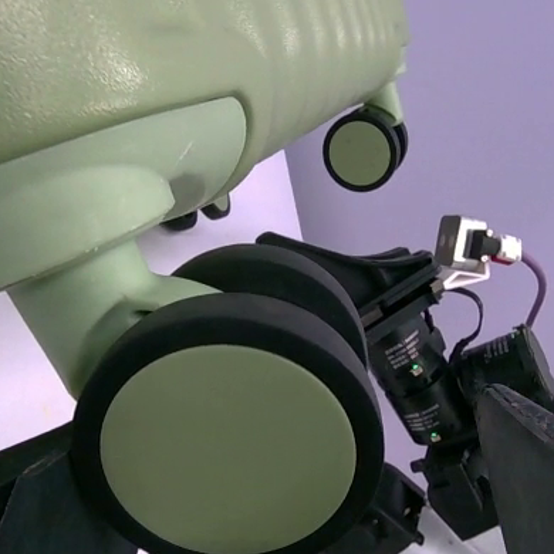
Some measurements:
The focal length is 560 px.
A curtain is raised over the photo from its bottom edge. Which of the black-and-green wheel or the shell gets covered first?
the black-and-green wheel
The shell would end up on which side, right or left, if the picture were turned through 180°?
right
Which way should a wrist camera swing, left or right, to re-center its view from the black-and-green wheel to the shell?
left
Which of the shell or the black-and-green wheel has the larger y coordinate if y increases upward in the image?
the shell
